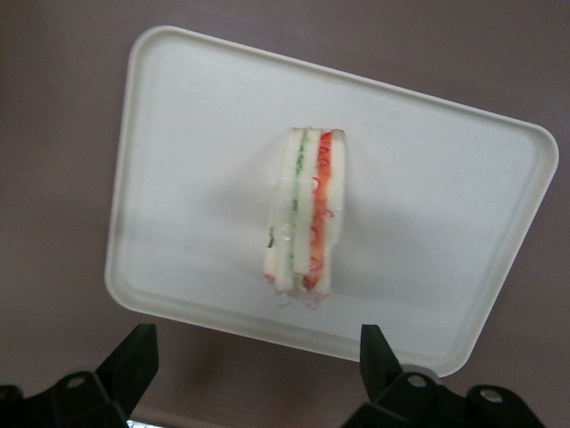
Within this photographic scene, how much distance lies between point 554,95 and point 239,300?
13.35 inches

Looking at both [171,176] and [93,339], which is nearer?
[171,176]

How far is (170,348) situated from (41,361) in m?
0.15

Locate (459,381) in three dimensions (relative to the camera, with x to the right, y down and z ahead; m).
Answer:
(0.187, 0.177, 0.374)

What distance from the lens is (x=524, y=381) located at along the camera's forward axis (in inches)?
14.62

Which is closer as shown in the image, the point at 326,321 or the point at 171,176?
the point at 171,176

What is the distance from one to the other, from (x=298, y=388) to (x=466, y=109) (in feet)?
1.07

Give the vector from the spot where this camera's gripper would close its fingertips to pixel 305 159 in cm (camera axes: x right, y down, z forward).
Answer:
(2.6, -9.9, 10.6)

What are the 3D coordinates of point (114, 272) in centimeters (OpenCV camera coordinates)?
(-17.2, 5.3, 34.1)

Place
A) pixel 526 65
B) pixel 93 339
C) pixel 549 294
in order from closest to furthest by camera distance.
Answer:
pixel 526 65, pixel 549 294, pixel 93 339

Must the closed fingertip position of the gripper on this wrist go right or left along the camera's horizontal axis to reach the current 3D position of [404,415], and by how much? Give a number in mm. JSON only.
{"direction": "right", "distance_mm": 42}

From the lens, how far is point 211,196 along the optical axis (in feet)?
1.06

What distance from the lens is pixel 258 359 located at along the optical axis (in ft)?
1.22

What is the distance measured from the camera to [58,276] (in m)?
0.35

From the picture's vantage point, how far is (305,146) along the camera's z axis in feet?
0.91

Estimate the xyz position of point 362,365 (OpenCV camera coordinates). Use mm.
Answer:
(31, 61, 143)

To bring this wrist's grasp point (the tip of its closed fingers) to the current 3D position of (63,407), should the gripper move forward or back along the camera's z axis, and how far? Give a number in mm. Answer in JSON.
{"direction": "back", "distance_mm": 71}

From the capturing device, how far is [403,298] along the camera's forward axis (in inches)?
13.66

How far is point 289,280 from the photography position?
247mm

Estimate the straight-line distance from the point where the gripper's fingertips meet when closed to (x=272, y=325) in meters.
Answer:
0.20

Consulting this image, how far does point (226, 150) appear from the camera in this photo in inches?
12.24

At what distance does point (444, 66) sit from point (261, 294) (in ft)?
0.87

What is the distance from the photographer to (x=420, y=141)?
1.001ft

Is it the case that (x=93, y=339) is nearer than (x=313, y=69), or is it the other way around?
(x=313, y=69)

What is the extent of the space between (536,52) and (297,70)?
0.20 m

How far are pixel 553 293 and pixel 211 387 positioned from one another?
1.214 ft

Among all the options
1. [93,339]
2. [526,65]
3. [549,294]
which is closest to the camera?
[526,65]
